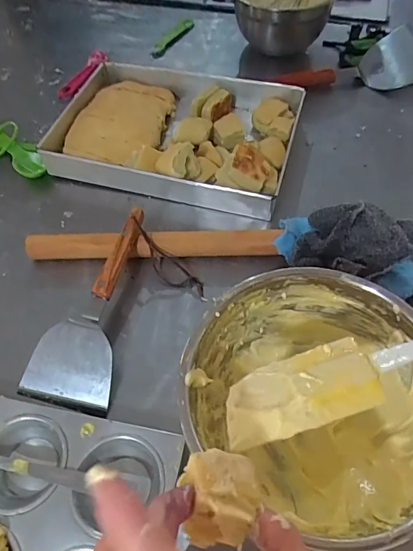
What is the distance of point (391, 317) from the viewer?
336mm

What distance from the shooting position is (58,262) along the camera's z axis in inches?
19.41

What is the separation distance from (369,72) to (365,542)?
0.644m

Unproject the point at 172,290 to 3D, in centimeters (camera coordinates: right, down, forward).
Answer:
(-3.8, 1.7, 47.3)

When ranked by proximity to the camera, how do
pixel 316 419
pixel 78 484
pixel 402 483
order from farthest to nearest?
pixel 78 484
pixel 402 483
pixel 316 419

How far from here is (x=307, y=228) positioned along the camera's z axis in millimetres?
464

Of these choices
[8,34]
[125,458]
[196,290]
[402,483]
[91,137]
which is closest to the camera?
[402,483]

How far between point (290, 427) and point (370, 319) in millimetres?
165

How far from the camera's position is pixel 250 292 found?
0.348 metres

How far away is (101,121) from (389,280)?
41.4 cm

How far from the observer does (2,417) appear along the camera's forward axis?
1.210ft

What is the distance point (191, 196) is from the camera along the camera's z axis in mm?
517

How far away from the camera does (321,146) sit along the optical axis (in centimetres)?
57.6

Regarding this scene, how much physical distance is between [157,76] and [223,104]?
113mm

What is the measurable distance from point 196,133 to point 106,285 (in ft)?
0.841

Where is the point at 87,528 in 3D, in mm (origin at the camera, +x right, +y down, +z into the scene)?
(-89, 189, 318)

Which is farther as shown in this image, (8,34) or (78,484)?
(8,34)

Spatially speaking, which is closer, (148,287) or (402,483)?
(402,483)

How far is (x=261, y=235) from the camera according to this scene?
0.472 meters

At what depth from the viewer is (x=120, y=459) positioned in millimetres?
365

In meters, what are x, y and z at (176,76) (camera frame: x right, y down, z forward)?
(-0.045, -0.295, 0.630)

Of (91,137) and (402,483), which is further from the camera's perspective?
(91,137)

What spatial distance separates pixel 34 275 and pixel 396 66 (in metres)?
0.604
